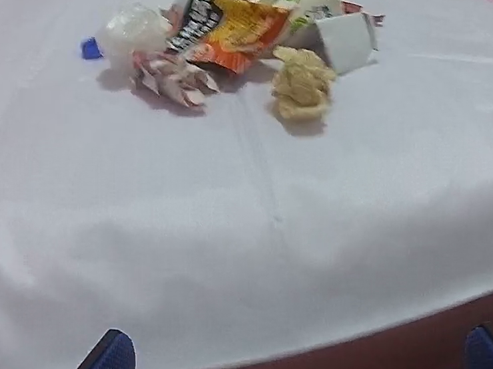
Q: Splitting the picture with one vertical line so the crumpled tissue wad at (301, 88) and the pink wrapper at (171, 80) land on different sides, which side gets the crumpled tissue wad at (301, 88): right or left?
(a) left (b) right
A: b
Q: Of the two sideways gaps around the pink wrapper at (171, 80), is the gap to the left border the larger one?
(a) yes (b) no
A: b
Q: Which side edge of the image is the white carton at (346, 40) close to, right or left?
(a) right (b) left
A: a
